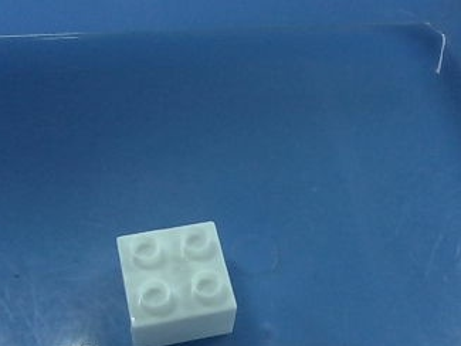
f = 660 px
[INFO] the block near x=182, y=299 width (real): 31 millimeters
